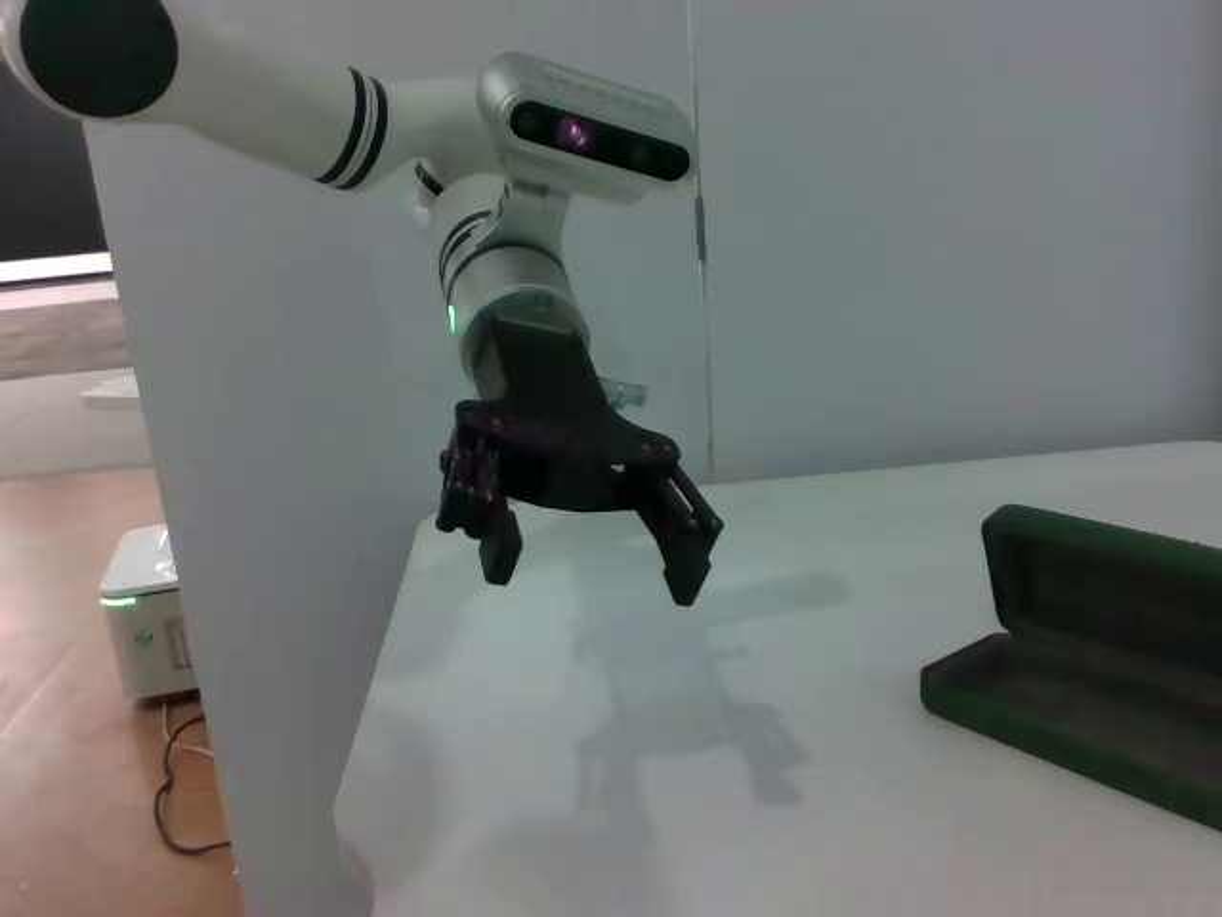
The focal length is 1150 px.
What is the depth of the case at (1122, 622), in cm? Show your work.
Actual size ≈ 11.1 cm
Edge pixels: (1064, 766), (1159, 535)
Size in the image = √((1159 - 1064)² + (766 - 535)²) = 250 px
Distance from the camera = focal length × actual size / size in the image = 1150 × 11.1 / 250 = 51.1 cm
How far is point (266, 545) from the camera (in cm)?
78.7
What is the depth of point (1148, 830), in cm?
42.9
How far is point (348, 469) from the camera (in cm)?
77.9
